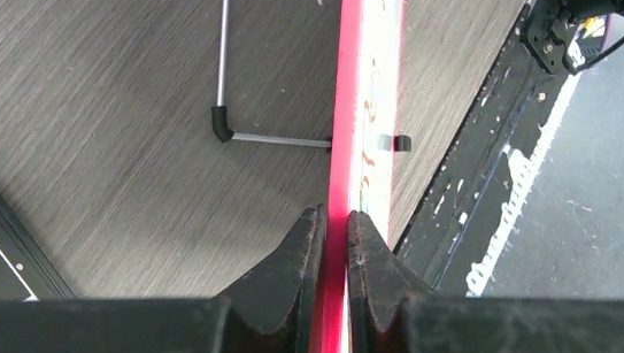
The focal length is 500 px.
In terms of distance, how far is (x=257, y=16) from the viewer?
0.37 m

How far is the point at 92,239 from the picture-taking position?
32.1cm

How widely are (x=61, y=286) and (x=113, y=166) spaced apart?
78 mm

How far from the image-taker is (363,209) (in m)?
0.17

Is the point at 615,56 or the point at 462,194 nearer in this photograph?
the point at 462,194

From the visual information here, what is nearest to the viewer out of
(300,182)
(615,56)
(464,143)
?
(300,182)

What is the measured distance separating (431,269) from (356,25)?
378 mm

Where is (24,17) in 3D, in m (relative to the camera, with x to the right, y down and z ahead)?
(-0.167, -0.093, 0.294)

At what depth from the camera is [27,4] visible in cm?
29.4

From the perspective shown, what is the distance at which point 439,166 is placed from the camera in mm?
479

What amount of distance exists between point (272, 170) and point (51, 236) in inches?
6.02

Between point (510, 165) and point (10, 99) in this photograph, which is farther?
point (510, 165)

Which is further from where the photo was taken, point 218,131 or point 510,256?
point 510,256

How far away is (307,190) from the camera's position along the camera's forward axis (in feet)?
1.31

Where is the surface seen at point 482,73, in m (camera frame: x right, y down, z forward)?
(0.176, -0.107, 0.500)

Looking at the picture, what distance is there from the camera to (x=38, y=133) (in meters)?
0.30

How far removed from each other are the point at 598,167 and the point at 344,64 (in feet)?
1.99

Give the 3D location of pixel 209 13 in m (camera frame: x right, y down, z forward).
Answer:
(-0.071, -0.115, 0.350)

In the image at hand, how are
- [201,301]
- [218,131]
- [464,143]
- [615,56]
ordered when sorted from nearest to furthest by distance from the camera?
[201,301] < [218,131] < [464,143] < [615,56]

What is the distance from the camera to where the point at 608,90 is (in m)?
0.63

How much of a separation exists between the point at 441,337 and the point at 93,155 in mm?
321

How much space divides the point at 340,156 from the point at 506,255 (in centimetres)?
45.5

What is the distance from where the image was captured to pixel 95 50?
314mm
